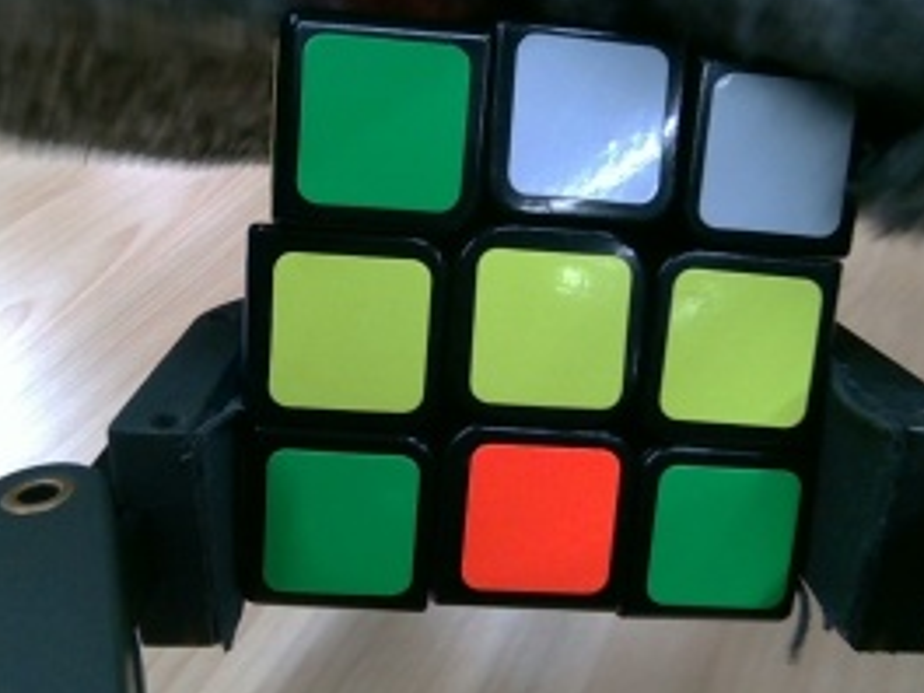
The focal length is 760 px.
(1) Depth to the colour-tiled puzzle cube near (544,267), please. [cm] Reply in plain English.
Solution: The z-distance from the camera to the colour-tiled puzzle cube near (544,267) is 8.0 centimetres.
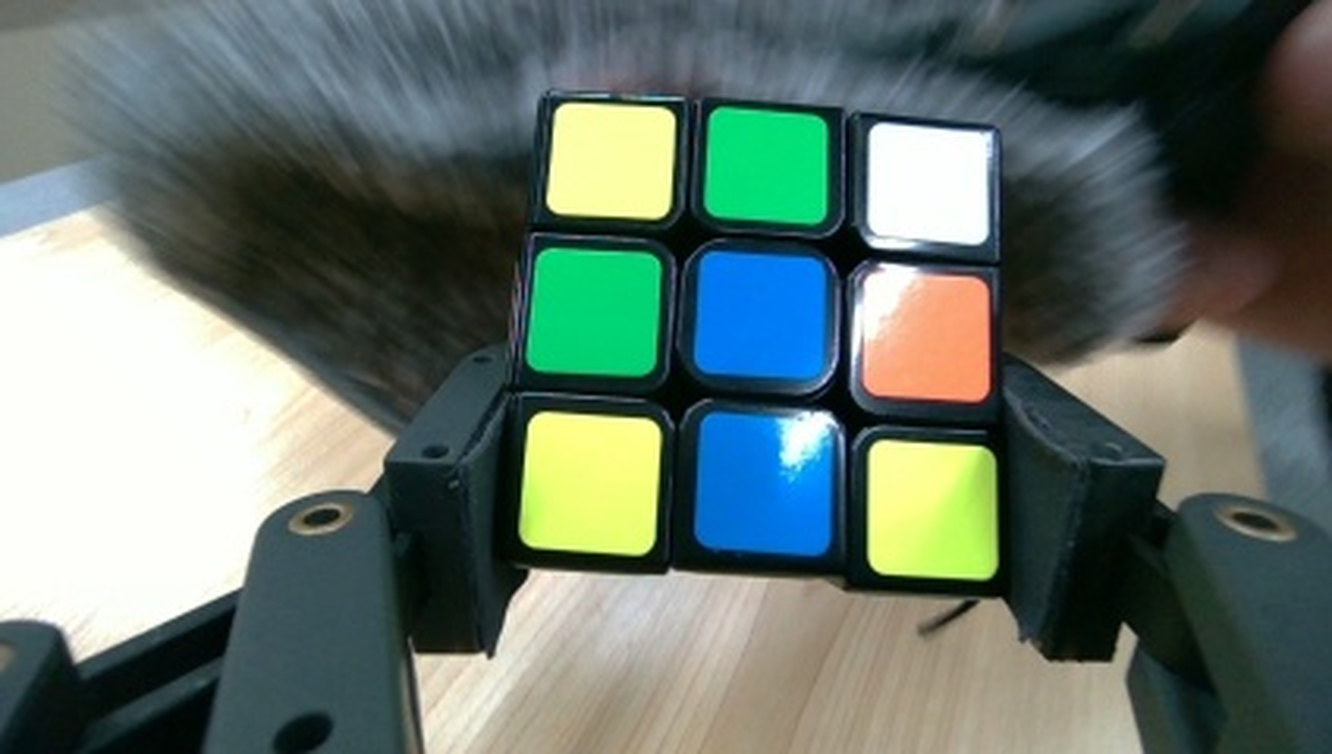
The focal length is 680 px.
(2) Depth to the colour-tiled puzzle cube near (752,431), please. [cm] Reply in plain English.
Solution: The z-distance from the camera to the colour-tiled puzzle cube near (752,431) is 8.7 centimetres.
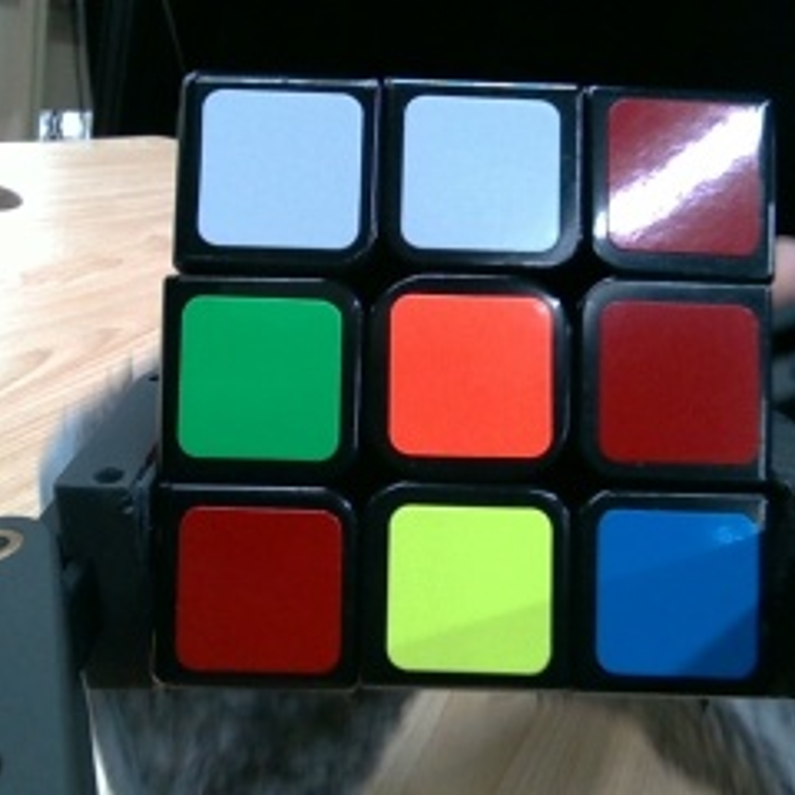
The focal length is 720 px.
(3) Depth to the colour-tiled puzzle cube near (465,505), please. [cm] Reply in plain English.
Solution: The z-distance from the camera to the colour-tiled puzzle cube near (465,505) is 7.3 centimetres.
